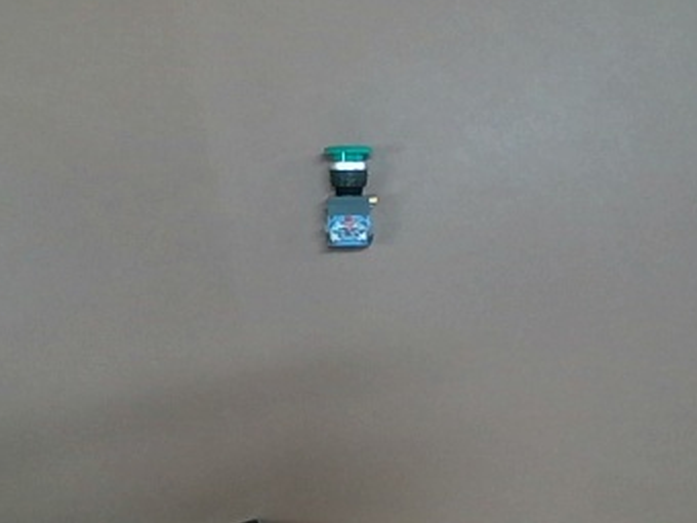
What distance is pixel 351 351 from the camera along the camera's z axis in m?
0.65

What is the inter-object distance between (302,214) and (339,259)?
47 mm

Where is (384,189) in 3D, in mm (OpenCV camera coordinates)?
(29, -57, 640)

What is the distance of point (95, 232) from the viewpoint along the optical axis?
652 mm

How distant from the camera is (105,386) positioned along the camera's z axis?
65.7 centimetres

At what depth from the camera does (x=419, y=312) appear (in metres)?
0.64

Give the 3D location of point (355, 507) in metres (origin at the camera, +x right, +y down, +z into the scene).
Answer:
(0.006, 0.205, 0.652)

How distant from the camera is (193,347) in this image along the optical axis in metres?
0.65

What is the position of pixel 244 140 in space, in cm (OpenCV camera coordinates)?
(-8.3, -9.6, 64.3)

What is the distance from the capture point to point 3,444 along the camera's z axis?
0.66 metres

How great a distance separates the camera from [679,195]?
63.0 centimetres

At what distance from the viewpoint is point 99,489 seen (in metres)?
0.66

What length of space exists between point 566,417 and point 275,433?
0.786 feet

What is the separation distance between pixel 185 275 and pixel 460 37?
0.953 ft

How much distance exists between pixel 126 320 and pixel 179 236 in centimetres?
8.2

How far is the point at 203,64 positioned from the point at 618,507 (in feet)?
1.62

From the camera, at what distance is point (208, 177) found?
0.65 m

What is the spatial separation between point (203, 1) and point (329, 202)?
0.623ft
